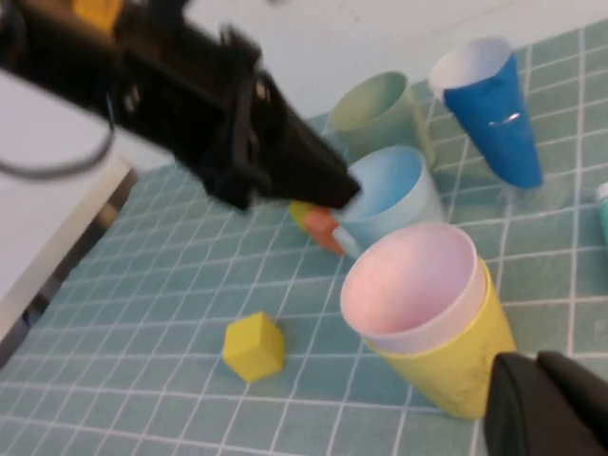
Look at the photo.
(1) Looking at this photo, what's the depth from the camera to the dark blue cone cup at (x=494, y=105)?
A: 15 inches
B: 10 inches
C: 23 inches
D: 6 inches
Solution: A: 15 inches
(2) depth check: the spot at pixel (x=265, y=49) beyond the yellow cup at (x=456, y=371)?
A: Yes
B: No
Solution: A: Yes
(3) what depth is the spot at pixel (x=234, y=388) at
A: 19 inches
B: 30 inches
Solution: A: 19 inches
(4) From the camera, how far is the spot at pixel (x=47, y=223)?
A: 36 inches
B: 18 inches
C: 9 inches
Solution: A: 36 inches
